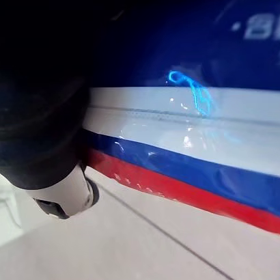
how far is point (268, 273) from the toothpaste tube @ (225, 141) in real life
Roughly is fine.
In the real scene, the toothpaste tube @ (225, 141) and point (268, 273) are separated by 0.44 m, point to point.
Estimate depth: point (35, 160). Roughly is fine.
From the lens, point (35, 160) is about 0.07 m away.
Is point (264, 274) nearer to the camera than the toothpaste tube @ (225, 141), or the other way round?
From the camera's viewpoint, the closer of the toothpaste tube @ (225, 141) and point (264, 274) is the toothpaste tube @ (225, 141).
